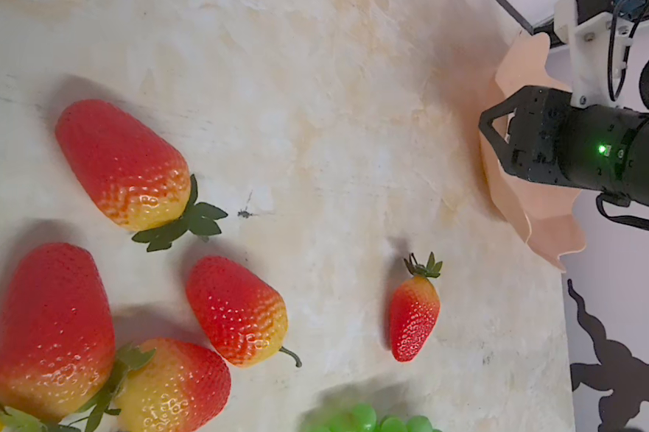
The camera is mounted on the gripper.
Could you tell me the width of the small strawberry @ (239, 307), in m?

0.040 metres

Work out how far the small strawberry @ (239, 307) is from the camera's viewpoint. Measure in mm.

240 millimetres

